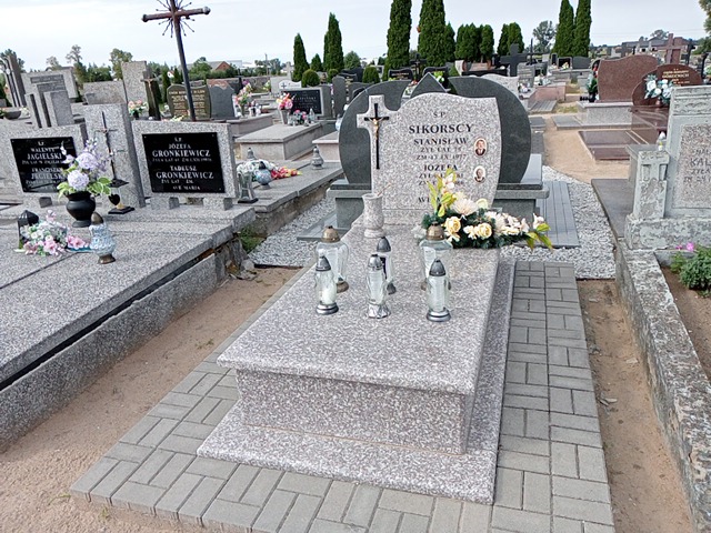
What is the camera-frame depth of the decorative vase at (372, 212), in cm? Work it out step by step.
Edge pixels: (373, 193), (374, 238)
Actual size across the line of sight ≈ 29.6 cm
Size in the image = √((374 - 373)² + (238 - 193)²) = 45 px
Focal length ≈ 580 px
Depth = focal length · actual size / size in the image = 580 · 29.6 / 45 = 381.5 cm
